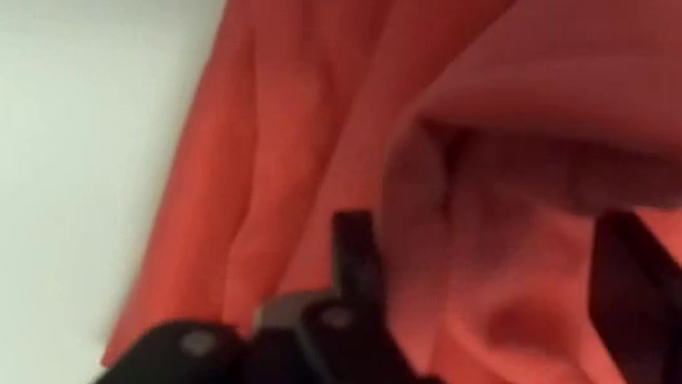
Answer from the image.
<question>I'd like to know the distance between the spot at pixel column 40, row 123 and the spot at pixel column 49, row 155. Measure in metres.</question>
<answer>0.009 m</answer>
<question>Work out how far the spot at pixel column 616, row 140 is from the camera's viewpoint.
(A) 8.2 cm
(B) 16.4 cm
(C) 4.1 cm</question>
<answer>B</answer>
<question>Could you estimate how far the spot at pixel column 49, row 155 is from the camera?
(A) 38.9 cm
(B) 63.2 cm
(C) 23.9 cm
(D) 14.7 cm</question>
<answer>C</answer>
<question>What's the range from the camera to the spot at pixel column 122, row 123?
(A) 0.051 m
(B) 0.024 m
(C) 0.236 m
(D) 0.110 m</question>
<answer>C</answer>
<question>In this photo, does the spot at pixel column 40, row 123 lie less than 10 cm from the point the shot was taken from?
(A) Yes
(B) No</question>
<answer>B</answer>
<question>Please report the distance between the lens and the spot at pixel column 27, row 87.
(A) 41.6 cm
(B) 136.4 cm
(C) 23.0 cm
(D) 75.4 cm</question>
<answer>C</answer>
